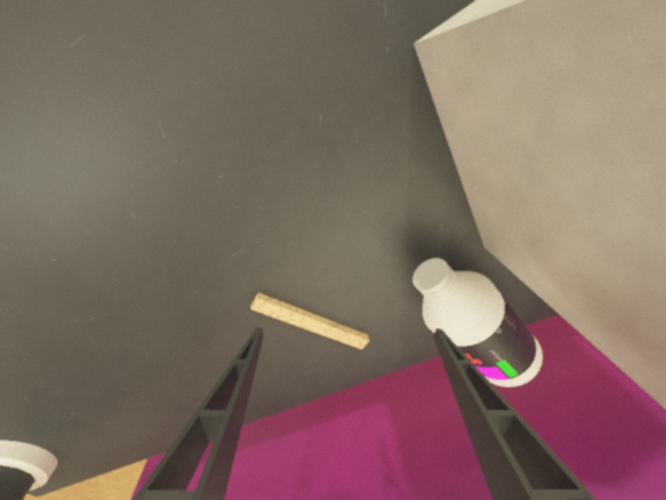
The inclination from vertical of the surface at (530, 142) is 0°.
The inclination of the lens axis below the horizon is 59°.
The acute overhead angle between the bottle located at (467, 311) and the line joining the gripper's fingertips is 47°.
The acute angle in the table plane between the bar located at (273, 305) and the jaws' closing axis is 31°.
